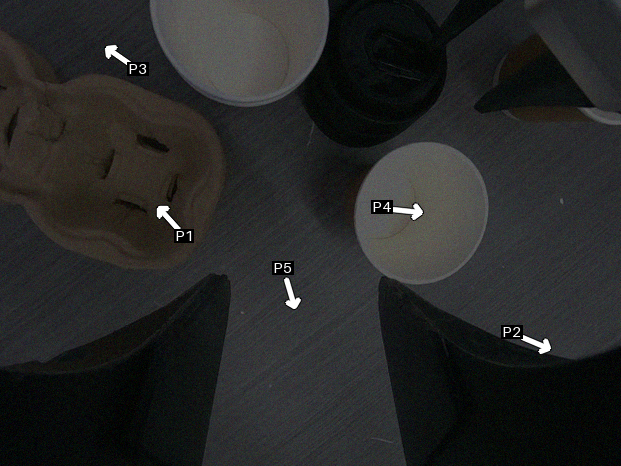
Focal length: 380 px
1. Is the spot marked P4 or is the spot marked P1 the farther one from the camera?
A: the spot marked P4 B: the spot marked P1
A
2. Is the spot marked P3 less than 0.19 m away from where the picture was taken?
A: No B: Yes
A
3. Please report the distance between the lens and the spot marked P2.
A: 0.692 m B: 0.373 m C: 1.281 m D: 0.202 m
B
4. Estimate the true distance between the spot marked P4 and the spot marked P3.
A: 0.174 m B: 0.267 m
B
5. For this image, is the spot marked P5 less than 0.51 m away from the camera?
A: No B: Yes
B
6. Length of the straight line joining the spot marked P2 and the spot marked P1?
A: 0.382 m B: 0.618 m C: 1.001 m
A
